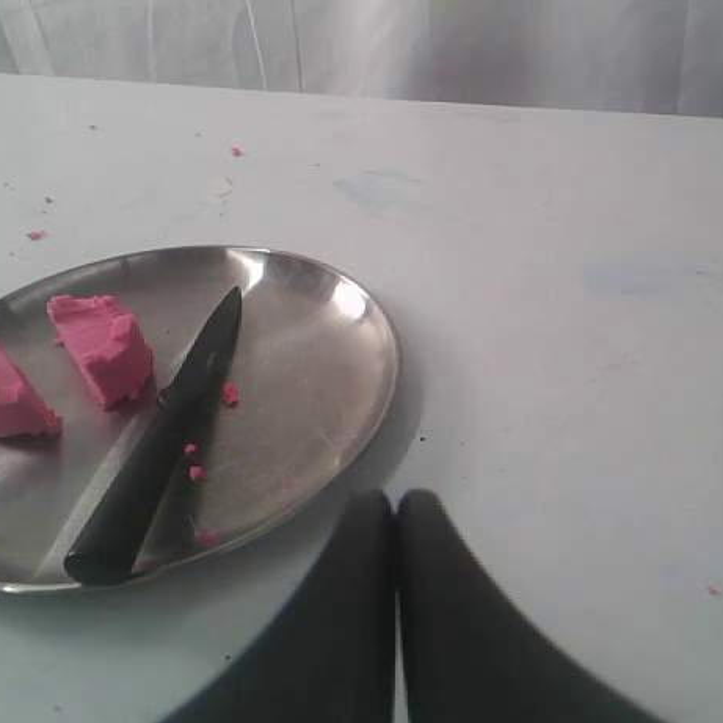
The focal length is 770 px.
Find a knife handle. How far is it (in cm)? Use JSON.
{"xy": [102, 555], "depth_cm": 29.3}
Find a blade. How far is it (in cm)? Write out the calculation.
Position in the image: (210, 356)
Endpoints: (194, 340), (230, 362)
Apparent span = √((230 - 194)² + (362 - 340)²) = 42 px
Real span ≈ 2.3 cm
Distance from the camera = focal length · real span / apparent span = 770 · 2.3 / 42 = 42.2 cm
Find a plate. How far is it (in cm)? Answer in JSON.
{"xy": [314, 372], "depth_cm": 41.7}
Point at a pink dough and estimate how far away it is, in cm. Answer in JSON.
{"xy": [0, 403], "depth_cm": 37.2}
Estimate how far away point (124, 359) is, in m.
0.398
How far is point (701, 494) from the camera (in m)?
0.340
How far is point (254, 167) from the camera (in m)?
0.680
